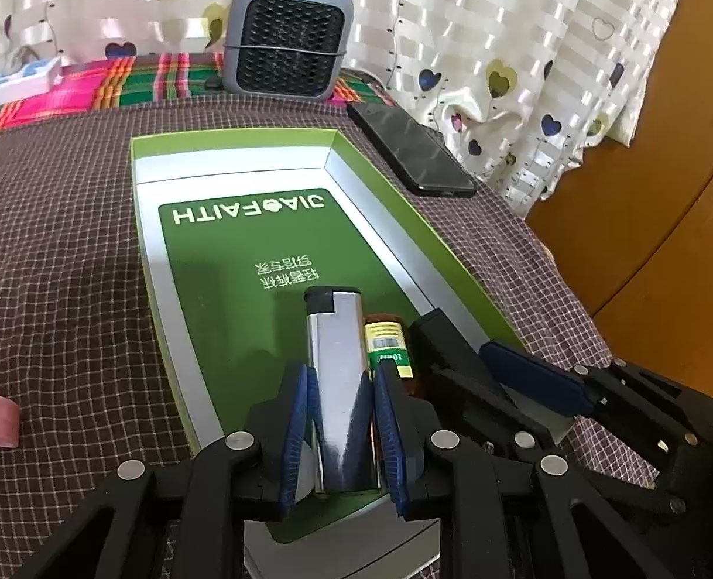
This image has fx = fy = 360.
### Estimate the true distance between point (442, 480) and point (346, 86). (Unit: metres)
Estimated: 0.470 metres.

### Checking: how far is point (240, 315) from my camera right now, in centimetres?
16.3 centimetres or so.

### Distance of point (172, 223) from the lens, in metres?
Point (172, 223) sits about 0.182 metres away.

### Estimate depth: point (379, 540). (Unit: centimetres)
I'd estimate 11.7 centimetres.

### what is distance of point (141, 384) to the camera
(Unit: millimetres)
128 millimetres.

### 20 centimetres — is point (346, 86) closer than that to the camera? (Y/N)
N

